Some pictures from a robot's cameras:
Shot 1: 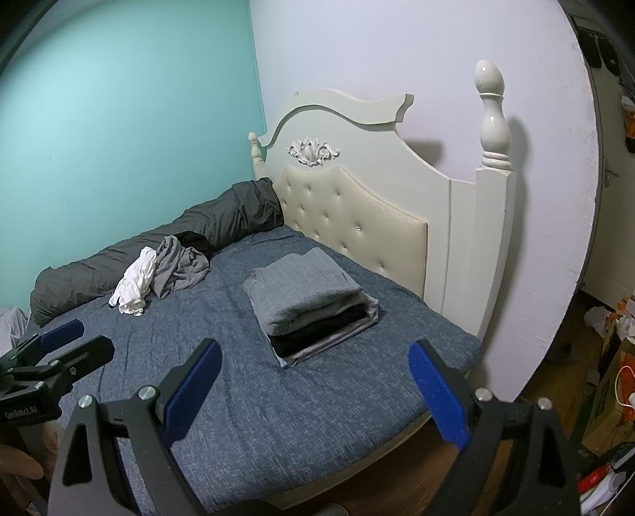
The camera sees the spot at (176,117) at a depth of 109.3 cm.
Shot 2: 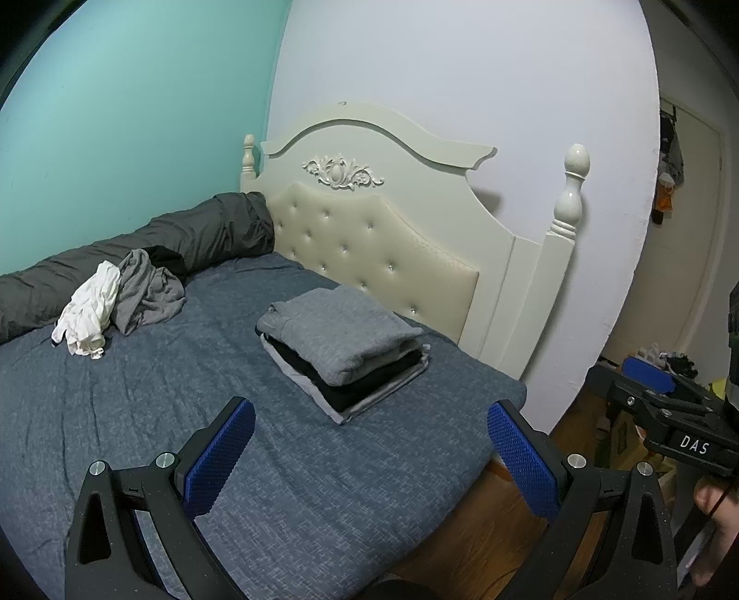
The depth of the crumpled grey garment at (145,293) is 70.9 cm.
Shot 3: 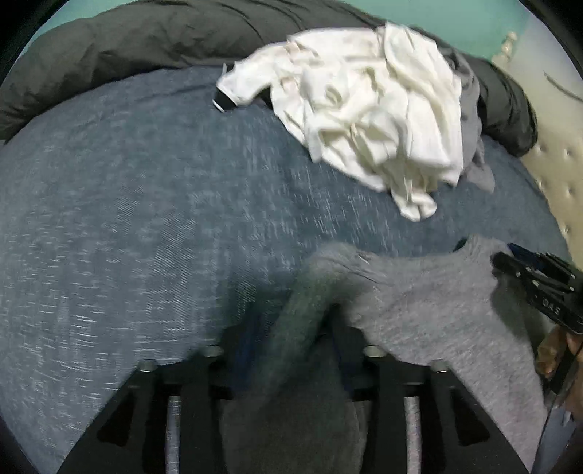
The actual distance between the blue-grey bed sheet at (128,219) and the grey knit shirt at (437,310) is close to 27.0 cm.
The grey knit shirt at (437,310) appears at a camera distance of 17.0 cm.
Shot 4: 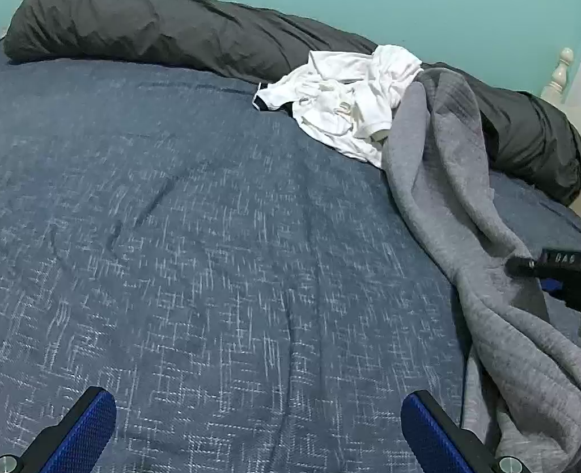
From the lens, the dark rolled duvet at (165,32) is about 64.0 cm away.
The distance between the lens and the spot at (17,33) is 51.3 cm.
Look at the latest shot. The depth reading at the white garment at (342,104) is 59.0 cm.
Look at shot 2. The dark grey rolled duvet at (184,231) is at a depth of 93.2 cm.
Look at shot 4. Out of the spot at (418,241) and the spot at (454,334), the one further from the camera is the spot at (418,241).
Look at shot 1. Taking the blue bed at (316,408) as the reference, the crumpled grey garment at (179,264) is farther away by 59.9 cm.
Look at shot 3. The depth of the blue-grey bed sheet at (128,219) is 13.4 cm.
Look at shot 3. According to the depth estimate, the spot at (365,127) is 16.8 cm from the camera.
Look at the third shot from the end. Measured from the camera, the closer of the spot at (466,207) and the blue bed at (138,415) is the blue bed at (138,415).
